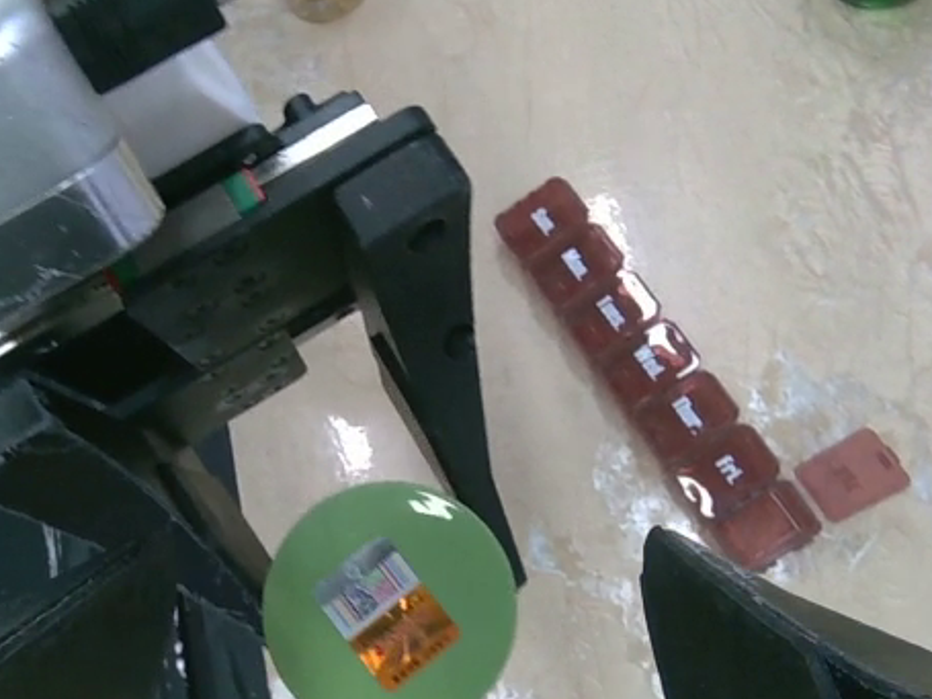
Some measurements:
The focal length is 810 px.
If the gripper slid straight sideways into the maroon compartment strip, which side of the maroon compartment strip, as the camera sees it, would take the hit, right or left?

left

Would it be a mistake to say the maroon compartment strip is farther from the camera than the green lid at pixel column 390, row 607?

no

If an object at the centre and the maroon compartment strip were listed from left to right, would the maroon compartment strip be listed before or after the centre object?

after

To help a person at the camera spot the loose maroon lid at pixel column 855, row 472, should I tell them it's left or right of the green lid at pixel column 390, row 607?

right

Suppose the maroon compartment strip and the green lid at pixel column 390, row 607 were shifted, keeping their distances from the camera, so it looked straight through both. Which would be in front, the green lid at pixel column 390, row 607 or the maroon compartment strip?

the green lid

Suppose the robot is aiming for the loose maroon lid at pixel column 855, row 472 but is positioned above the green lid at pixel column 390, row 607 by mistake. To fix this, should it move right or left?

right

